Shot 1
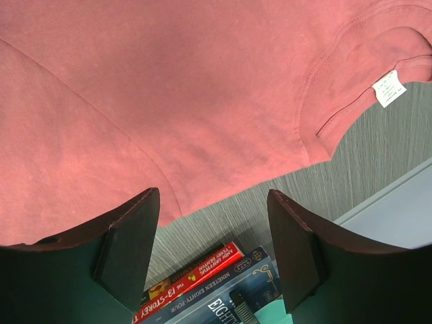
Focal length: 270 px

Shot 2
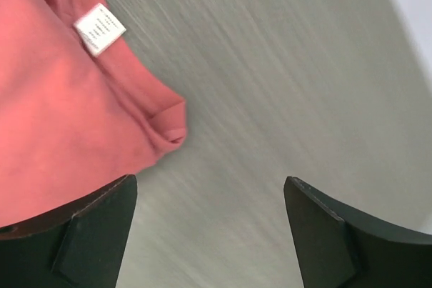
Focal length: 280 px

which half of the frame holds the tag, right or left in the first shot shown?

Right

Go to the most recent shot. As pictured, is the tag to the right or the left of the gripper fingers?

Left

